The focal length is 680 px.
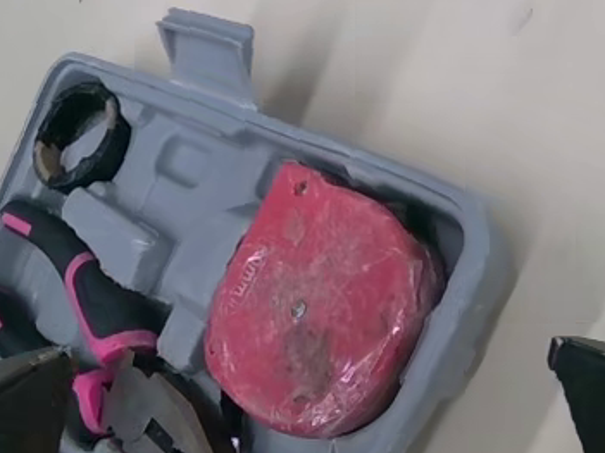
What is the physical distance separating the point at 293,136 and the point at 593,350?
10.3 cm

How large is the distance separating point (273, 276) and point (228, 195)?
3.8 cm

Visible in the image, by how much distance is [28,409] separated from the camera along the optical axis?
7.9 centimetres

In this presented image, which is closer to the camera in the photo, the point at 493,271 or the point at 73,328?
the point at 493,271

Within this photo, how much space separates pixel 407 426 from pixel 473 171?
6.4 centimetres

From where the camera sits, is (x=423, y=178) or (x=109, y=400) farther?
(x=109, y=400)

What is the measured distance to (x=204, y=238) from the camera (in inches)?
7.81

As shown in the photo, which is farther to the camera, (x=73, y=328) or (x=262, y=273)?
(x=73, y=328)

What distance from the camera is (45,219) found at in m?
0.242

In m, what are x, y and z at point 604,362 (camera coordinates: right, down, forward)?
(0.038, 0.018, 0.089)

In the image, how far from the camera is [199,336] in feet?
0.631

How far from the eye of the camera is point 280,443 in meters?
0.170

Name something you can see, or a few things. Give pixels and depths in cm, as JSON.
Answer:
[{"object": "red tape measure", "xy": [323, 305], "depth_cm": 15.7}]

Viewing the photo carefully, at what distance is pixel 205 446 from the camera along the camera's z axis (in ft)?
0.564

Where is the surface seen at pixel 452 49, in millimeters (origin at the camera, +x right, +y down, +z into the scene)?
(38, -45, 182)

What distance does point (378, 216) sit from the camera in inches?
6.01

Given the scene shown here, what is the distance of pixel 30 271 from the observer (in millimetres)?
266

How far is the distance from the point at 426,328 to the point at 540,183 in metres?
0.044
